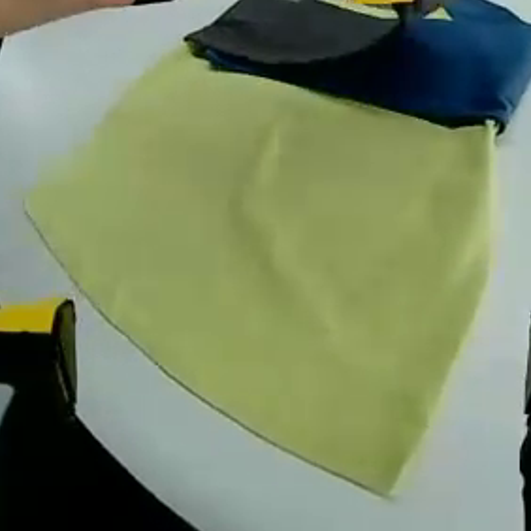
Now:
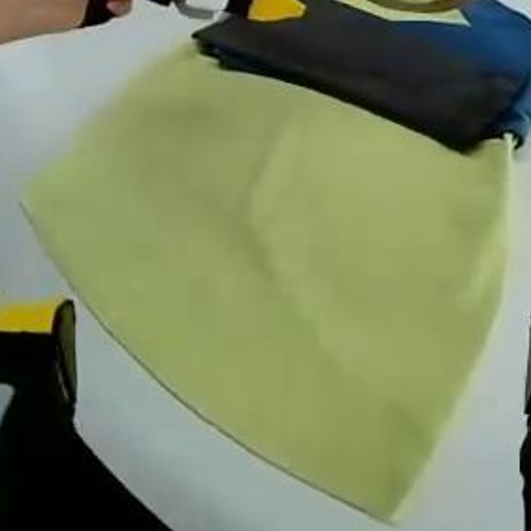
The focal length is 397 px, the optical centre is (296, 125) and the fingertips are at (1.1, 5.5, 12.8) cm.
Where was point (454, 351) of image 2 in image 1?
[443, 331]
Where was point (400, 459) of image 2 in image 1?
[396, 439]
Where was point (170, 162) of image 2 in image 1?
[169, 161]
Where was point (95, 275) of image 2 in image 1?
[98, 272]
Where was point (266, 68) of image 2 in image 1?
[257, 68]
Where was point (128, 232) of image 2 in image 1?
[130, 228]
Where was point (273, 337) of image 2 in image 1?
[272, 325]
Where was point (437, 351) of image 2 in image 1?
[427, 332]
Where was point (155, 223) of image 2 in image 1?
[156, 218]
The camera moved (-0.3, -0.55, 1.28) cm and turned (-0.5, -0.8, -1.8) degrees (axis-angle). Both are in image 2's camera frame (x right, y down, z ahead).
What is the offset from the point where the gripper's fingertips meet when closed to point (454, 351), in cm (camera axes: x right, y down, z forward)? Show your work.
In image 1: (443, 331)
Lens distortion: too large to triangulate
Depth ≈ 16.3 cm
Right of the camera ≈ 7.8 cm
Down from the camera ≈ 11.2 cm
Offset = (right, down, depth) - fingertips = (7.8, 11.2, 16.3) - (1.1, 5.5, 12.8) = (6.7, 5.7, 3.5) cm
If I closed now, would that point be between the fingertips? no
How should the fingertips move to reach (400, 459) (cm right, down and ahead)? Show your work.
In image 1: (396, 439)
Lens distortion: too large to triangulate
Depth ≈ 13.0 cm
Right of the camera ≈ 4.8 cm
Down from the camera ≈ 15.4 cm
Offset = (right, down, depth) - fingertips = (4.8, 15.4, 13.0) - (1.1, 5.5, 12.8) = (3.7, 9.9, 0.2) cm
If I closed now, would that point be between the fingertips? no
